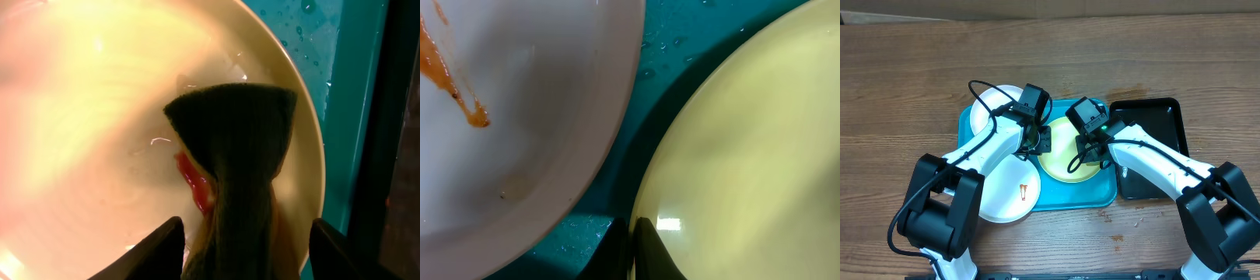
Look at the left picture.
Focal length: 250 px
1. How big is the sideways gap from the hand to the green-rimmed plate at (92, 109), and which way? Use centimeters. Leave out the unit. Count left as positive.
7.1
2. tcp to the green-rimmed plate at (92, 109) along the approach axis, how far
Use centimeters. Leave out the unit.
3.8
